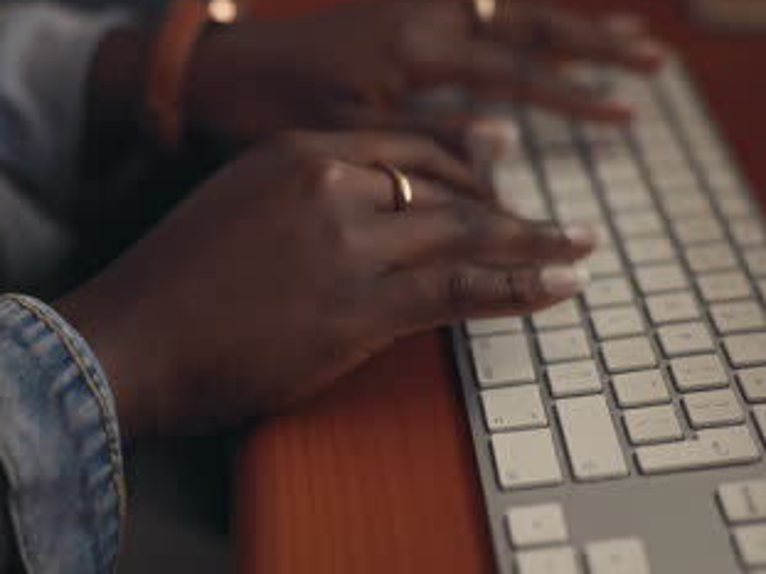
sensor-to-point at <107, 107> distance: 682 millimetres
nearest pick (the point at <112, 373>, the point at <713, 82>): The point at <112, 373>
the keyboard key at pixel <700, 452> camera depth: 476 millimetres
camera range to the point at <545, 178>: 597 millimetres
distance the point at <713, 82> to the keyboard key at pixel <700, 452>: 238 millimetres
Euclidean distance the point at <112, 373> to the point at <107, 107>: 209 millimetres
